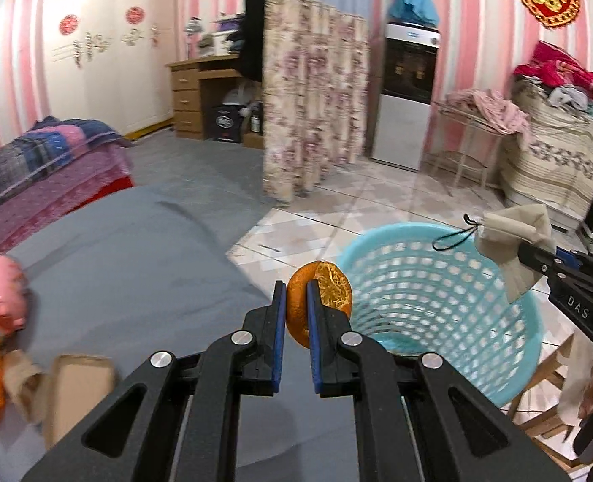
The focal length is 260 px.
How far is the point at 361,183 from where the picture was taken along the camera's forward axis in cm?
148.0

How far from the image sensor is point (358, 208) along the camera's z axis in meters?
1.270

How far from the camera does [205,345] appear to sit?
192 millimetres

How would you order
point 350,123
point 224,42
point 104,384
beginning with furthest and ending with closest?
point 224,42 > point 350,123 > point 104,384

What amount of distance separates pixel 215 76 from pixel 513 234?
210.1 cm

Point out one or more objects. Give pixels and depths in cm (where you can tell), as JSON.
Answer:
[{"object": "pouch", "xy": [510, 243], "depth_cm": 16.6}, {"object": "water dispenser", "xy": [407, 96]}, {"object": "floral curtain", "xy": [312, 104], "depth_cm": 102.4}, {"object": "table", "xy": [127, 251], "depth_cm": 26.4}, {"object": "tan phone case", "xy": [77, 390]}, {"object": "orange peel", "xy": [334, 291], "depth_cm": 12.3}]

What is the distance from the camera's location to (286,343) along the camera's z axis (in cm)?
20.2

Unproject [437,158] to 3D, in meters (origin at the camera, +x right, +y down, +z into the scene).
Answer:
(1.015, -0.575, 1.612)

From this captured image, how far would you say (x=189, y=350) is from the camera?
18.7 centimetres

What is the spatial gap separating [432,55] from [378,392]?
72.05 inches

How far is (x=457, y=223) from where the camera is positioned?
3.931 feet

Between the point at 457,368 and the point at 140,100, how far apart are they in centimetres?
304.1

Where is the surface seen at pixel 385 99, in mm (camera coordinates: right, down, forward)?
(591, -916, 1458)

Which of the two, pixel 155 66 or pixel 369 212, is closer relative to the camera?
pixel 369 212

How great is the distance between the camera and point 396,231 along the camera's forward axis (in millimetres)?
311

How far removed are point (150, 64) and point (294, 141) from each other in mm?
2275

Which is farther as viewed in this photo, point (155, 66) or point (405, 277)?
point (155, 66)

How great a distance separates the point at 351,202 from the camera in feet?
4.288
